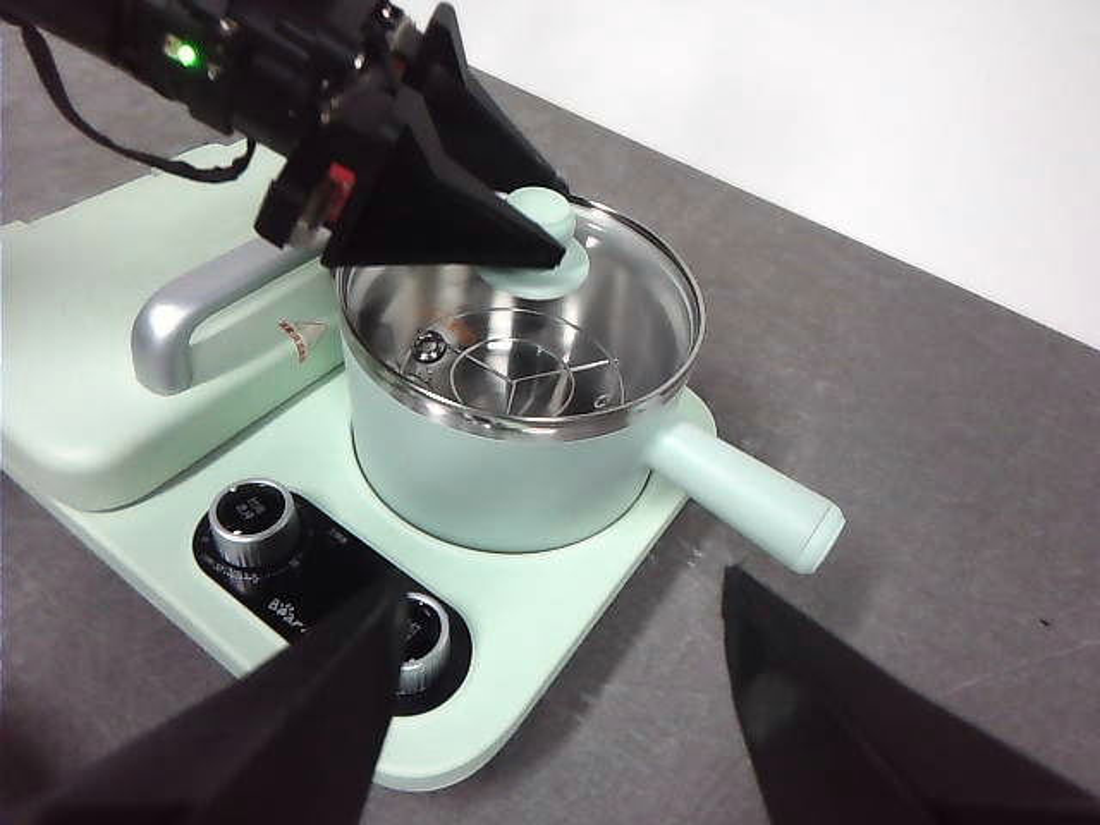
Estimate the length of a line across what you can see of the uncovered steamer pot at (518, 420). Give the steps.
Actual size ≈ 15.9 cm
Opposite edges: (580, 539), (603, 206)
Apparent size = √((603 - 580)² + (539 - 206)²) = 334 px
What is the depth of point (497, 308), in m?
0.383
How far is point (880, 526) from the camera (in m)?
0.462
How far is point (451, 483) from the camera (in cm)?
31.7
